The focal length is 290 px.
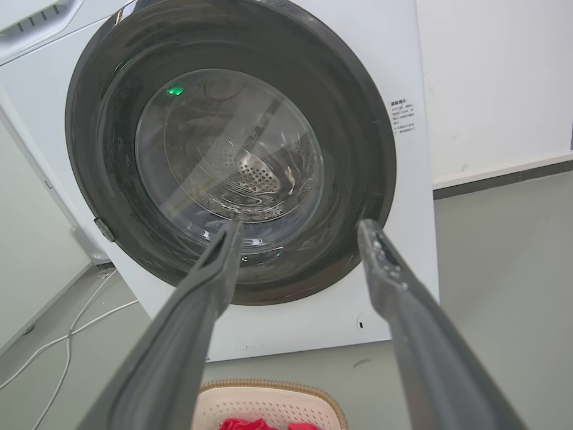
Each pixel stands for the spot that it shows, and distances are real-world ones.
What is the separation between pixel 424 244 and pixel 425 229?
1.29 inches

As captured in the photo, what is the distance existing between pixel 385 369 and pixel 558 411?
0.967 feet

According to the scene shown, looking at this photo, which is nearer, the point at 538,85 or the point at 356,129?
the point at 356,129

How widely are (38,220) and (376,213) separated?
4.407 feet

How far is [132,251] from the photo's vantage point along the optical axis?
0.53m

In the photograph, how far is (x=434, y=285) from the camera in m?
0.55

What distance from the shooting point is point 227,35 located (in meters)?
0.35

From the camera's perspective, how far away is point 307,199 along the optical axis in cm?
47.8

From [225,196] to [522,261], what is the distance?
76.9cm

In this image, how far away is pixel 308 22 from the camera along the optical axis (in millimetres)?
314

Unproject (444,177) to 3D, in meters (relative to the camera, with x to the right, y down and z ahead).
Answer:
(0.563, -0.136, 1.026)

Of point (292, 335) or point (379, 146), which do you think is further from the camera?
point (292, 335)

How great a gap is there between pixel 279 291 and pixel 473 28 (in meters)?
0.90

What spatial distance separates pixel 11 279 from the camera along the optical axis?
3.408 ft

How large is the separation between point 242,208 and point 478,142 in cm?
87.1

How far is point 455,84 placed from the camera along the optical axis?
871 millimetres

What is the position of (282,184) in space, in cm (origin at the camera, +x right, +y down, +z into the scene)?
(-0.7, -5.2, 49.5)

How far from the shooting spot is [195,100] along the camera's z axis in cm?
43.1

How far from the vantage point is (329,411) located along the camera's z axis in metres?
0.45

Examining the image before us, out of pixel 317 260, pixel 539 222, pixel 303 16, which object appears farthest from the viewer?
pixel 539 222

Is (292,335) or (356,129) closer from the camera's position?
(356,129)

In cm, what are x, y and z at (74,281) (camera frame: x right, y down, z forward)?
(-91.7, 28.8, 127.0)

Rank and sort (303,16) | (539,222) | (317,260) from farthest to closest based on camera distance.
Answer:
(539,222)
(317,260)
(303,16)
